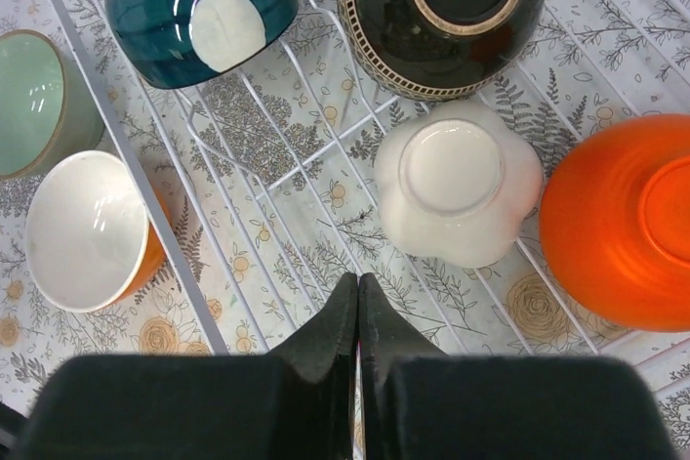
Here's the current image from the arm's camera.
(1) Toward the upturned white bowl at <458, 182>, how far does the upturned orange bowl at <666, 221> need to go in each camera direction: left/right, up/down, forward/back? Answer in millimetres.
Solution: 77 millimetres to the left, 21 millimetres up, 41 millimetres forward.
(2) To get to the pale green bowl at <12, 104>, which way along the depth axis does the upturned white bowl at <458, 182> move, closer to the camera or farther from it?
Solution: Farther.
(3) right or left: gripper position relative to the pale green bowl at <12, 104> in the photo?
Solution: Right.
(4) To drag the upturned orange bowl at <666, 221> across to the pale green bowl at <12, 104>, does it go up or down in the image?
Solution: Up.
